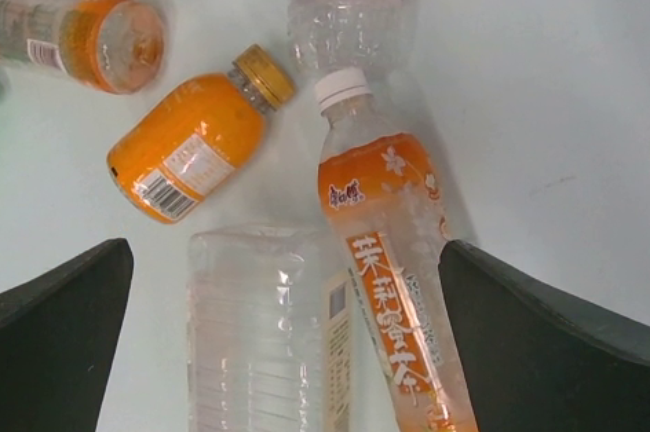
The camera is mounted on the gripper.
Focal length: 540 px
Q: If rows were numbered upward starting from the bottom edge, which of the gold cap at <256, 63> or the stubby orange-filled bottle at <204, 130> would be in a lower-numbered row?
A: The stubby orange-filled bottle
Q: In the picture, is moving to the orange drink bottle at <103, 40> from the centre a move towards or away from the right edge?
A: Away from
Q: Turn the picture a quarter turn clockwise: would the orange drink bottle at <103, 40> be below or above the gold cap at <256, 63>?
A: Above
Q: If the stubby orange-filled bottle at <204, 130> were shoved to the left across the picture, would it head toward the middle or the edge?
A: The edge
